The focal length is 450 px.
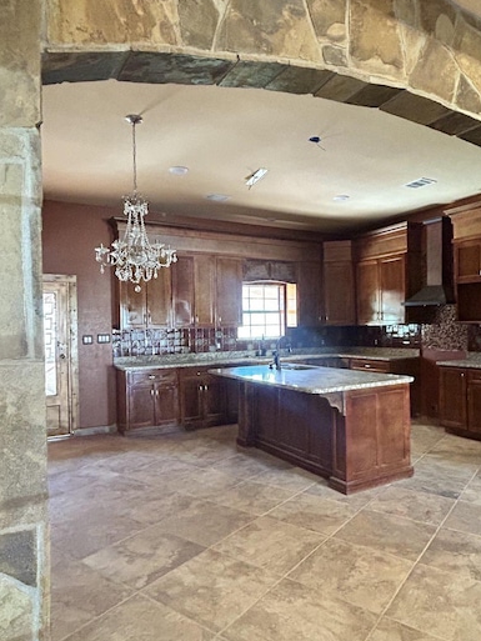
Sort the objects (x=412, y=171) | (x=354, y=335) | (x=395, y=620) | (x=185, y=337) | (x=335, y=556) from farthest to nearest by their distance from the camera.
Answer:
(x=354, y=335) > (x=185, y=337) > (x=412, y=171) > (x=335, y=556) > (x=395, y=620)

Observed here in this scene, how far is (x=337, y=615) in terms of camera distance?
76.1 inches

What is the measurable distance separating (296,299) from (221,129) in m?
3.87

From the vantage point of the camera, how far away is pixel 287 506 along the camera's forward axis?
10.4ft

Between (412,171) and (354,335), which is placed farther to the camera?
(354,335)

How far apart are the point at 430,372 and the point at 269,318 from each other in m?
2.53

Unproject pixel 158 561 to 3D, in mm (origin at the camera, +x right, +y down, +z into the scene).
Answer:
(-448, 1327, 2463)

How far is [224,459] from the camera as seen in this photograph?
14.5 feet

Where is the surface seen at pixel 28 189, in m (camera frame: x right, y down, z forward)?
(-0.54, -0.34, 1.19)

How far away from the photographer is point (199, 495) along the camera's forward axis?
345 cm

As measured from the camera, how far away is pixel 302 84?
1674mm

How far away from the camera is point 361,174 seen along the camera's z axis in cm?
460

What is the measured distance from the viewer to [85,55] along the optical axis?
49.7 inches

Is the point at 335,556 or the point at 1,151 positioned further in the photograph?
the point at 335,556

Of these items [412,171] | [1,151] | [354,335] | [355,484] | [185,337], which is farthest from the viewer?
[354,335]

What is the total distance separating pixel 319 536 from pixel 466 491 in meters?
1.43

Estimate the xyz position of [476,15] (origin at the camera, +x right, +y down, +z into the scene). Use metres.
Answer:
(1.07, -1.37, 2.04)

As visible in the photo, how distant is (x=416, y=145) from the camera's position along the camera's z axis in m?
3.83

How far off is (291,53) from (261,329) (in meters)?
5.64

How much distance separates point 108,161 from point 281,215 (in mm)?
2809

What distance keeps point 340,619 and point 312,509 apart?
1.20m

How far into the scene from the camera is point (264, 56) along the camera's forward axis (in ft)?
4.85
